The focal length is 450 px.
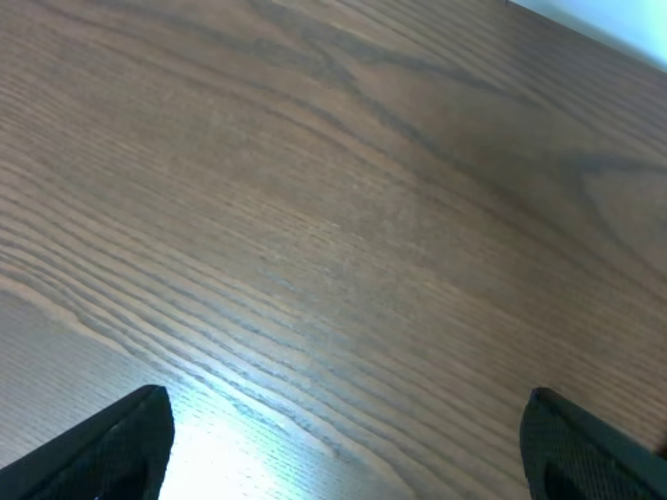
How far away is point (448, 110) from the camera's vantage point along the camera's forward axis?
32.9 centimetres

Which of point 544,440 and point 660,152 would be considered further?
point 660,152

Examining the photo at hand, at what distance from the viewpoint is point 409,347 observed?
315mm

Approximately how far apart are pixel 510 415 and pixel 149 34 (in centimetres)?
38.2

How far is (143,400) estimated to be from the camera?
8.7 cm

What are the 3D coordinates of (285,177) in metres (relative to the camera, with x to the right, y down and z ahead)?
(-0.035, -0.053, 0.327)

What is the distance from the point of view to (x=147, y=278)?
32.3 cm

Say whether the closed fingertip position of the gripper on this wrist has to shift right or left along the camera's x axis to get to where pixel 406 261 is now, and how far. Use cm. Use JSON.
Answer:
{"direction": "right", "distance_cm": 5.1}

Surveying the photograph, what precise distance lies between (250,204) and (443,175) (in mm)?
141

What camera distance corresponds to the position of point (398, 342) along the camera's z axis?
12.43 inches

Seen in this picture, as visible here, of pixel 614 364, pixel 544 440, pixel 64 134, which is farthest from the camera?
pixel 64 134

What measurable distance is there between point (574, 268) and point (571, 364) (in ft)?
0.22

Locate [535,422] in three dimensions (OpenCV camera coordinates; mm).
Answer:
(40, 34, 88)

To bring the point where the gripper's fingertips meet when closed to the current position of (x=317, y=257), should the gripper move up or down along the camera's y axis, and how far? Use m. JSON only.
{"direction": "up", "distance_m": 0.029}

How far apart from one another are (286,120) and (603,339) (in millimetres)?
276

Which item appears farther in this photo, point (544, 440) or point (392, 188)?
point (392, 188)

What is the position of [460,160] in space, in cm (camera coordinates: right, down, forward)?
(9.2, -6.5, 32.6)

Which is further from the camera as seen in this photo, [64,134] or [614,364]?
[64,134]

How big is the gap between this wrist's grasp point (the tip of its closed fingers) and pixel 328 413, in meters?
0.23

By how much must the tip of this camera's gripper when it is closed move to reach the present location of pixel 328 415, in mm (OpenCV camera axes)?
(-4, 81, 218)

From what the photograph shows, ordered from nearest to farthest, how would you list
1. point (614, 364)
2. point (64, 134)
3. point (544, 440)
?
1. point (544, 440)
2. point (614, 364)
3. point (64, 134)

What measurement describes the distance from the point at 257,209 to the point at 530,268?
7.84 inches

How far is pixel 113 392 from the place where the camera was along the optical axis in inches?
12.48

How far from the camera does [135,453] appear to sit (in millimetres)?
83

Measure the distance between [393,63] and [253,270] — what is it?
7.22 inches

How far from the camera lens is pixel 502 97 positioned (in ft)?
1.08

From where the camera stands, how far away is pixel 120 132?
0.33 m
